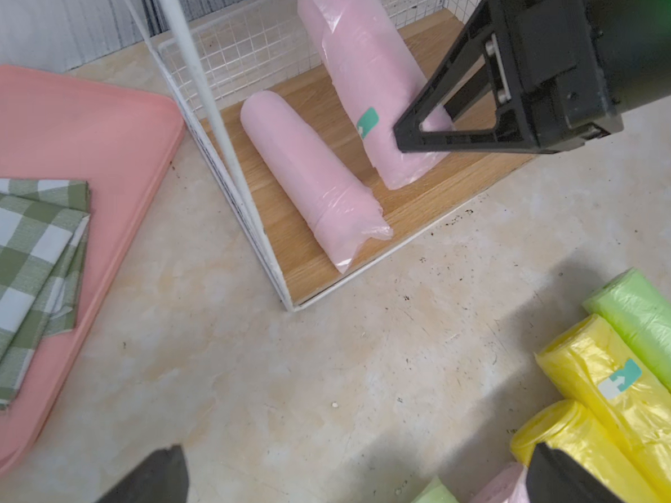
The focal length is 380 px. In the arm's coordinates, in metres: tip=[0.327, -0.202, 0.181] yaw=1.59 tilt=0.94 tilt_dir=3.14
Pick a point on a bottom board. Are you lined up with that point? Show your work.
Bottom board: pixel (466, 173)
Spot straight below the gripper: (341, 454)
Offset right in the picture ≈ 0.105 m
Offset up in the picture ≈ 0.196 m
Picture right, in the arm's axes = (cos(yaw), sin(yaw)) = (cos(1.59), sin(1.59)) = (-0.019, 1.000)
Picture up, in the arm's axes = (-sin(yaw), cos(yaw)) = (-1.000, -0.019)
Move = offset right · picture right + offset up · picture up = 0.105 · (-0.019, 1.000) + 0.196 · (-1.000, -0.019) = (-0.198, 0.101) m
Goal = tip + move = (0.327, -0.202) + (-0.198, 0.101) = (0.129, -0.101) m
Length of the move = √((-0.198)² + 0.101²) = 0.222 m
Lined up (within 0.02 m)? 0.222 ≥ 0.02, so no
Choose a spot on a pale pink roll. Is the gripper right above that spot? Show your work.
Pale pink roll: pixel (376, 75)
Spot straight below the gripper: (341, 454)
Offset right in the picture ≈ 0.018 m
Offset up in the picture ≈ 0.177 m
Picture right, in the arm's axes = (cos(yaw), sin(yaw)) = (cos(1.59), sin(1.59)) = (-0.019, 1.000)
Picture up, in the arm's axes = (-sin(yaw), cos(yaw)) = (-1.000, -0.019)
Move = offset right · picture right + offset up · picture up = 0.018 · (-0.019, 1.000) + 0.177 · (-1.000, -0.019) = (-0.177, 0.015) m
Goal = tip + move = (0.327, -0.202) + (-0.177, 0.015) = (0.150, -0.187) m
Length of the move = √((-0.177)² + 0.015²) = 0.178 m
Lined up (within 0.02 m)? 0.178 ≥ 0.02, so no
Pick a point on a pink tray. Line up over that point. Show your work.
Pink tray: pixel (23, 121)
Spot straight below the gripper: (341, 454)
Offset right in the picture ≈ -0.286 m
Offset up in the picture ≈ 0.251 m
Picture right, in the arm's axes = (cos(yaw), sin(yaw)) = (cos(1.59), sin(1.59)) = (-0.019, 1.000)
Picture up, in the arm's axes = (-sin(yaw), cos(yaw)) = (-1.000, -0.019)
Move = offset right · picture right + offset up · picture up = -0.286 · (-0.019, 1.000) + 0.251 · (-1.000, -0.019) = (-0.246, -0.291) m
Goal = tip + move = (0.327, -0.202) + (-0.246, -0.291) = (0.081, -0.493) m
Length of the move = √((-0.246)² + (-0.291)²) = 0.381 m
Lined up already (within 0.02 m)? 0.381 ≥ 0.02, so no
